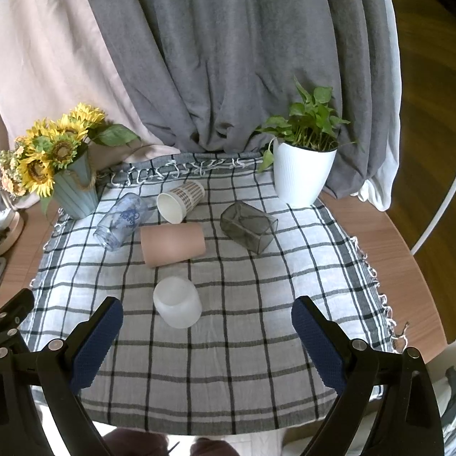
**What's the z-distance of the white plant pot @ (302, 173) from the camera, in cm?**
~40.6 cm

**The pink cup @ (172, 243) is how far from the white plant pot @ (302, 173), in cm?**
~29.0 cm

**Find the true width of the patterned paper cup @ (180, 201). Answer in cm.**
~6.0 cm

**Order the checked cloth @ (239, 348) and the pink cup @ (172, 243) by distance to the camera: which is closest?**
the checked cloth

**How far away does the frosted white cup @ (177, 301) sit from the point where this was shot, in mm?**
~285 mm

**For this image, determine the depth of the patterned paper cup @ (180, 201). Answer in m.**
~0.432 m

